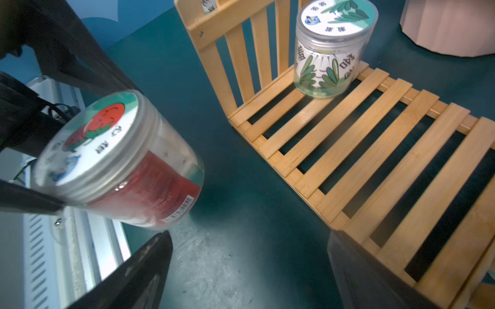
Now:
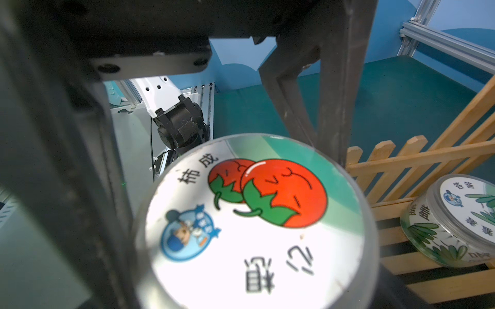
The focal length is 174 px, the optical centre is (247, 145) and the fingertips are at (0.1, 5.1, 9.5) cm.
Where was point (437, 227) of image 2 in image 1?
[312, 57]
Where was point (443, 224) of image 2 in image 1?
[312, 50]
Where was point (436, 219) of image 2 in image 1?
[307, 49]
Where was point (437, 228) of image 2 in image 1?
[312, 58]
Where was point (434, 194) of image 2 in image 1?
[299, 27]
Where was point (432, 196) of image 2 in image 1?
[299, 29]
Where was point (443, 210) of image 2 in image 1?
[307, 33]
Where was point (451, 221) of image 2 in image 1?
[315, 38]
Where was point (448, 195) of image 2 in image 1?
[308, 19]
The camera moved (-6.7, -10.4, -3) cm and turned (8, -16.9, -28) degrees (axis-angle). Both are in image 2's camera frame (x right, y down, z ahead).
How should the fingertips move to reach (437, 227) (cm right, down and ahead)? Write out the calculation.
In image 1: (312, 57)
Lens distortion: small, but non-square pixels can throw off triangulation
Depth ≈ 21.4 cm
Right of the camera ≈ 23.5 cm
Down from the camera ≈ 9.5 cm
Offset = (right, down, depth) − fingertips = (23.5, 9.5, 21.4) − (0.1, 5.1, 9.5) = (23.4, 4.4, 11.9) cm
Between the fingers? no
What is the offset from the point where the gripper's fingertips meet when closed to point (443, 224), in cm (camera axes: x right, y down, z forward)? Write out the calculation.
In image 1: (312, 50)
Lens distortion: small, but non-square pixels can throw off triangulation
Depth ≈ 20.8 cm
Right of the camera ≈ 23.5 cm
Down from the camera ≈ 9.0 cm
Offset = (right, down, depth) − fingertips = (23.5, 9.0, 20.8) − (0.1, 5.1, 9.5) = (23.4, 3.9, 11.3) cm
Between the fingers? no
